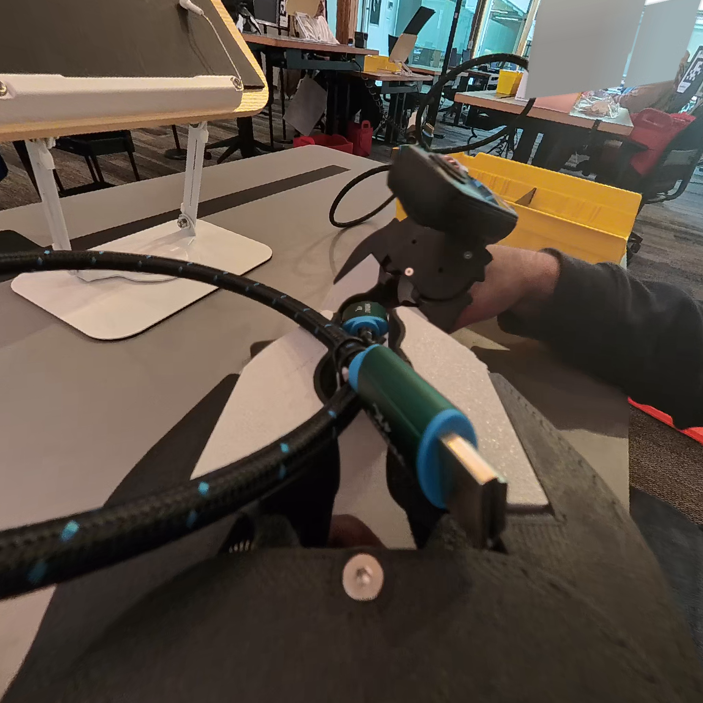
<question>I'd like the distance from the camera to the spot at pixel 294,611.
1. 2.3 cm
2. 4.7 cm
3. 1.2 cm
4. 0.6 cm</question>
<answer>2</answer>
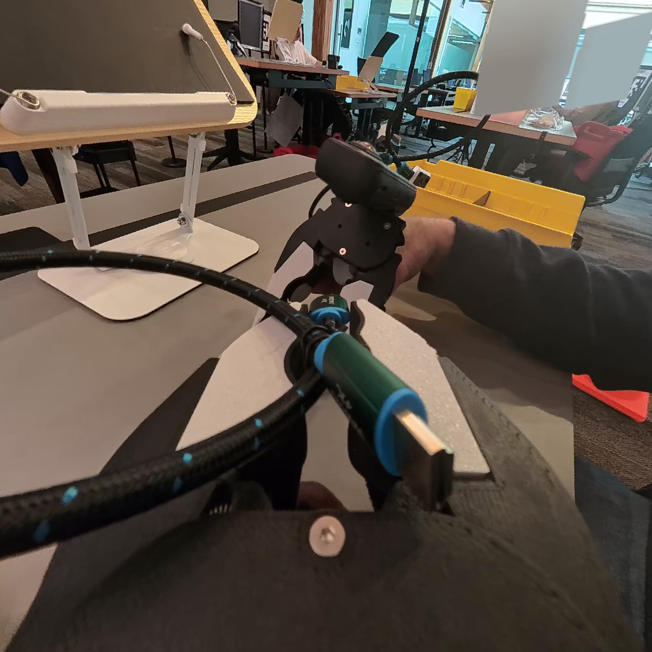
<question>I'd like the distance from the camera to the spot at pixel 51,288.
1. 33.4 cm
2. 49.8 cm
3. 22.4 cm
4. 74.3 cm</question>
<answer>1</answer>
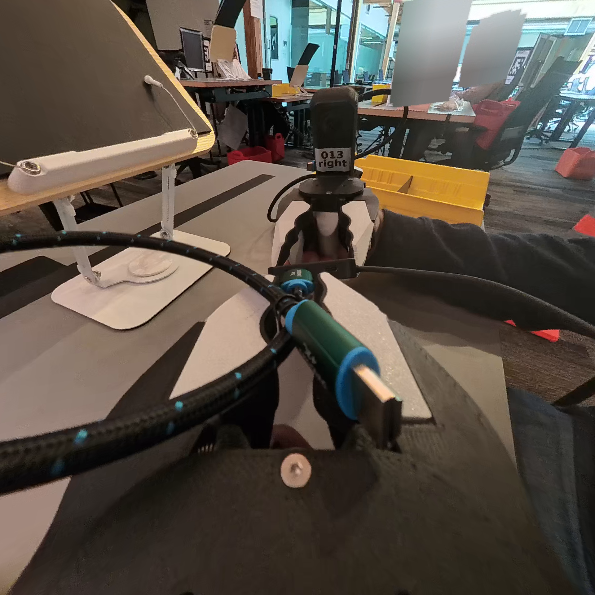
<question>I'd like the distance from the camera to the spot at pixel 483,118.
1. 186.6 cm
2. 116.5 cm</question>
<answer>1</answer>
